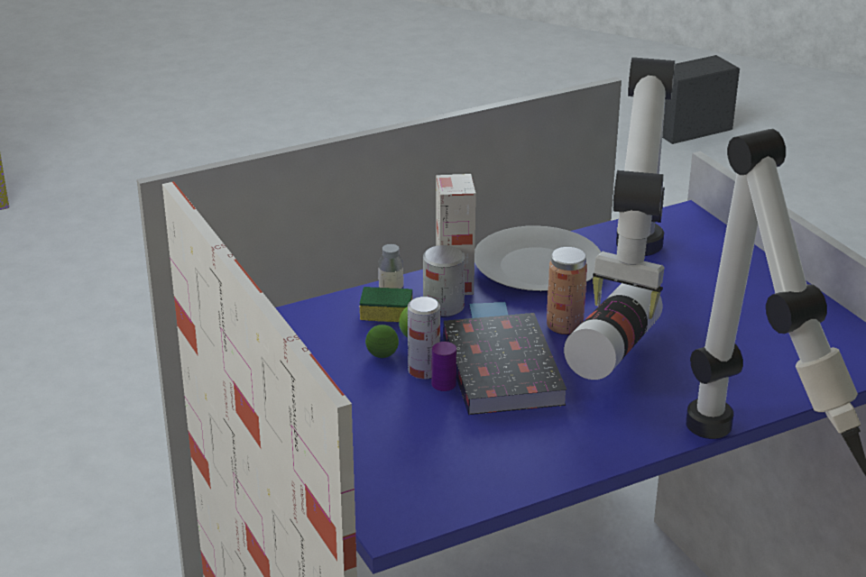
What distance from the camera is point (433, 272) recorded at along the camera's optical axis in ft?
8.39

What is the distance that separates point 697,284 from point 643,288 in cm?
31.6

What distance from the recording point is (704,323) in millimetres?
2589

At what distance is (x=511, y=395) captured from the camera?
234.6cm

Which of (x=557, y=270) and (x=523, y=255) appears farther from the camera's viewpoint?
(x=523, y=255)

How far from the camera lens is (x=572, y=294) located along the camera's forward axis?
98.67 inches

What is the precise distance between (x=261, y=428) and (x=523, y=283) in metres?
0.67

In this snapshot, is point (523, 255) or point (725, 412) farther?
point (523, 255)

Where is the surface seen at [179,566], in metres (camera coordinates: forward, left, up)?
(3.309, 0.575, -0.630)

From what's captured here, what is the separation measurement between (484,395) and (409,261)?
2.673 ft

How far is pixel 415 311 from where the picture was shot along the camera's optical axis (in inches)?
93.34

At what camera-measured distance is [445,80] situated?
18.650 feet

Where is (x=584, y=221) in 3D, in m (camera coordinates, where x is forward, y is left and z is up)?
(3.294, -0.340, 0.151)

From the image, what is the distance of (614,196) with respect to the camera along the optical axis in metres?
2.35

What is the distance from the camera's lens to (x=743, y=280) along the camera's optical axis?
2154 millimetres

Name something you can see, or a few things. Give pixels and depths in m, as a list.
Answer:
- bottle (391, 268): 2.625 m
- plate (528, 254): 2.787 m

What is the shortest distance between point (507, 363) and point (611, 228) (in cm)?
57.1

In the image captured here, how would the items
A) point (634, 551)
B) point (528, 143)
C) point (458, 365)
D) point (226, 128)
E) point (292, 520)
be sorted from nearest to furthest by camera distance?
point (292, 520), point (458, 365), point (528, 143), point (634, 551), point (226, 128)
